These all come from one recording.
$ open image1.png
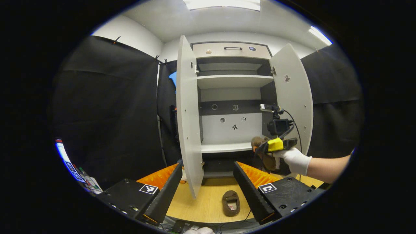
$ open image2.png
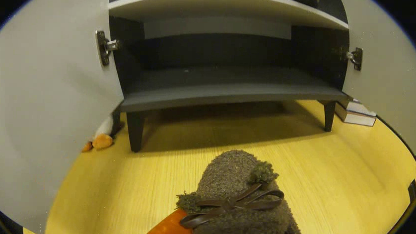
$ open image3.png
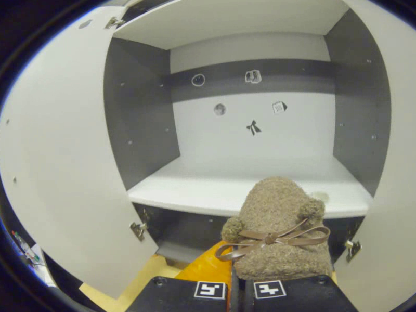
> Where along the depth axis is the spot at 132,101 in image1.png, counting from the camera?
Around 85.5 cm.
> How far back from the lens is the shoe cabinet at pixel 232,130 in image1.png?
It's about 77.5 cm away.
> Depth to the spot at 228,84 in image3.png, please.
The spot at 228,84 in image3.png sits about 44.9 cm away.
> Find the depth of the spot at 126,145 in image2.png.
It's about 28.1 cm away.
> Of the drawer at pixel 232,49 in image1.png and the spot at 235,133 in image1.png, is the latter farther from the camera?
Yes.
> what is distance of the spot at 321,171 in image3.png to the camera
I'd estimate 31.5 cm.
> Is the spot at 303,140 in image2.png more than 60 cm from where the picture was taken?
No.
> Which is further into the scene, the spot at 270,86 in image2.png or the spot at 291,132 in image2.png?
The spot at 291,132 in image2.png is further.
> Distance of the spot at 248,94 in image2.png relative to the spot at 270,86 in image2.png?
I get 5.4 cm.
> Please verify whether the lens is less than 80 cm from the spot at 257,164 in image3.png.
Yes.
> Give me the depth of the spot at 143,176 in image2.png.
22.0 cm or so.
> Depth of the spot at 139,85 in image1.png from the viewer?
92.6 cm or so.
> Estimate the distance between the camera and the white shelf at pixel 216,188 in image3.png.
31.2 cm or so.
